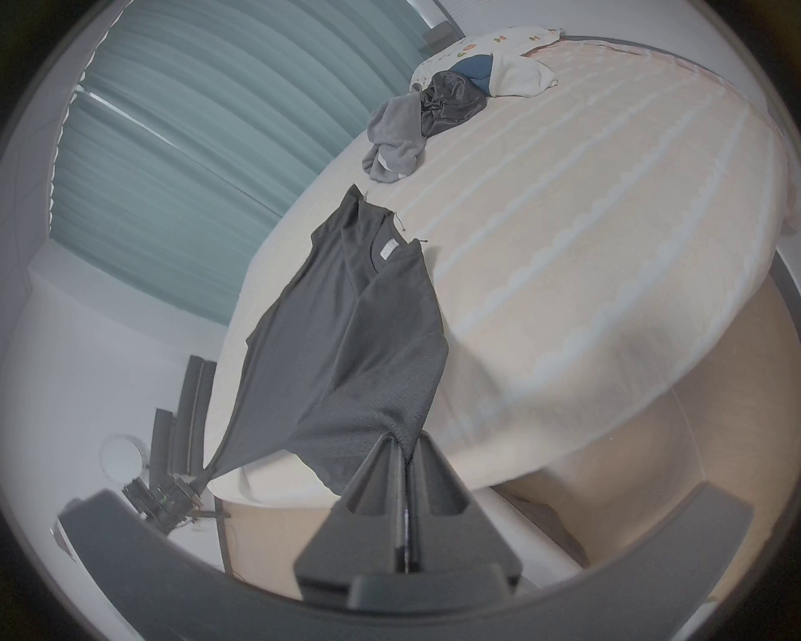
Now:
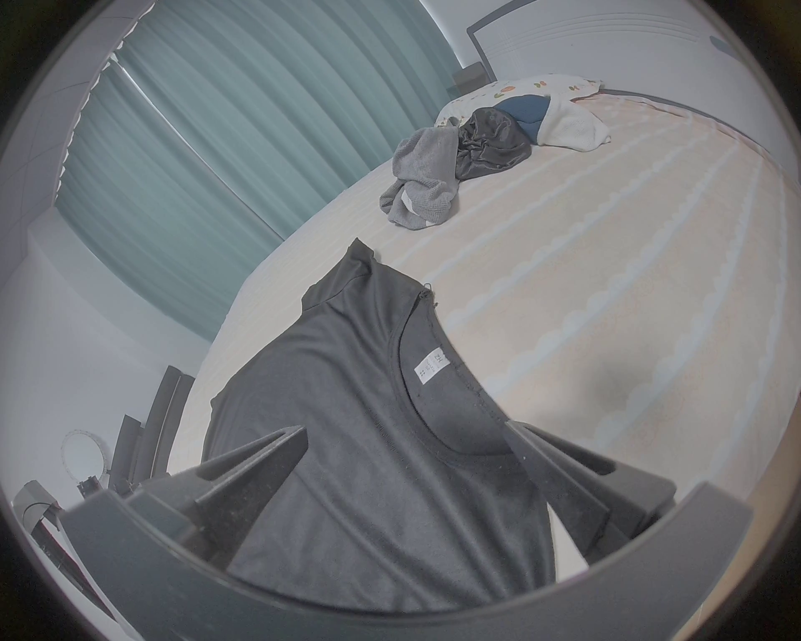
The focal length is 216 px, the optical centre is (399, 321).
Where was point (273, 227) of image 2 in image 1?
[271, 207]
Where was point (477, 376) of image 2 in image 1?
[430, 265]
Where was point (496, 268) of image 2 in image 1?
[445, 197]
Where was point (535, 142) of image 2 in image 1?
[489, 94]
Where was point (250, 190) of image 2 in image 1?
[242, 177]
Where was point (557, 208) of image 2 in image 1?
[495, 147]
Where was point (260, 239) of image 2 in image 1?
[259, 221]
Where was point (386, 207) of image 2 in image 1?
[367, 169]
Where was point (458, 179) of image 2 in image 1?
[425, 136]
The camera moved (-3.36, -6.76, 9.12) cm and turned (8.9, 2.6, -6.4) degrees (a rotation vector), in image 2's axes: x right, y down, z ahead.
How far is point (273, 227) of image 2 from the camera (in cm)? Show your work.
Same point in image 1: (271, 207)
Lens distortion: too large to triangulate
Estimated depth: about 135.8 cm
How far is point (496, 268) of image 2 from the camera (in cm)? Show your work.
Same point in image 1: (445, 197)
Lens distortion: too large to triangulate
Estimated depth: about 21.5 cm
